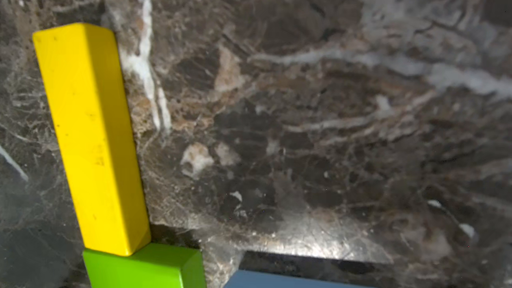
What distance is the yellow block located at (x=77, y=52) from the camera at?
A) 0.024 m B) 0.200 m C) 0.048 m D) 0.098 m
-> D
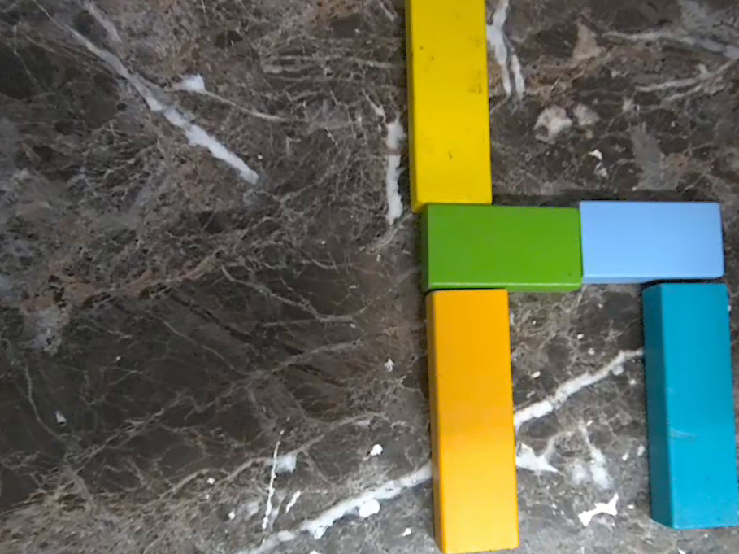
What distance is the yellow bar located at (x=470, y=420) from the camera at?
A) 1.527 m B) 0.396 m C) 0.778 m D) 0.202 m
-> D
